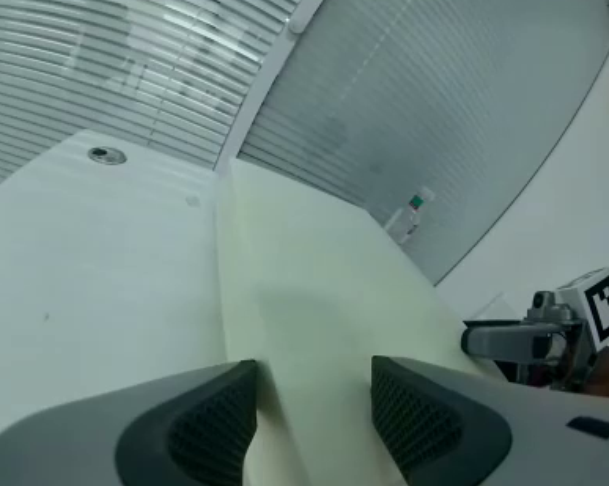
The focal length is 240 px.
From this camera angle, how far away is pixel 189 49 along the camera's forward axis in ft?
1.191

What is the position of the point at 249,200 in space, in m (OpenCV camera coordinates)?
(-0.040, -0.031, 0.168)

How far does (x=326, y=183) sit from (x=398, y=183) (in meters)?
0.237

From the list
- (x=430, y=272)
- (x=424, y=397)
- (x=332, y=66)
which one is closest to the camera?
(x=424, y=397)

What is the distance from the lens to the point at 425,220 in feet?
2.691

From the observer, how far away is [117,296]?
0.189 metres

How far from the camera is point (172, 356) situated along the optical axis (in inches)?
7.00

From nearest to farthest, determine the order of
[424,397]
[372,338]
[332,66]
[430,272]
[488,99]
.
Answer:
[424,397]
[372,338]
[332,66]
[488,99]
[430,272]

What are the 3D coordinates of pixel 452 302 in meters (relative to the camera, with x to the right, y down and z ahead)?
(0.741, 0.298, 1.047)

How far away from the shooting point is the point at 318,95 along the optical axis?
1.579 ft

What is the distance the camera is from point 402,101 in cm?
52.7

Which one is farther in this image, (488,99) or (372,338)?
(488,99)

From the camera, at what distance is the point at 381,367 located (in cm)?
8.8

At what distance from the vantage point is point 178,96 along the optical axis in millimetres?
411

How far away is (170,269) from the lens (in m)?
0.249

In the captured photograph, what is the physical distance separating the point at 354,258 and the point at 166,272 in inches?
8.06

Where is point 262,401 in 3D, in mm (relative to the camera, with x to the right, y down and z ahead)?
(-19, 70, 91)

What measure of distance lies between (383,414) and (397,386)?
18 millimetres

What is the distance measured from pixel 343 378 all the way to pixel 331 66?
566mm

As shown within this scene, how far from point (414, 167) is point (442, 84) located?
251mm

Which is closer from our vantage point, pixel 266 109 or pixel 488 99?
pixel 266 109

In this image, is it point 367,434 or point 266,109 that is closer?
point 367,434

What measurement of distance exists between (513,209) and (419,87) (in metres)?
0.852
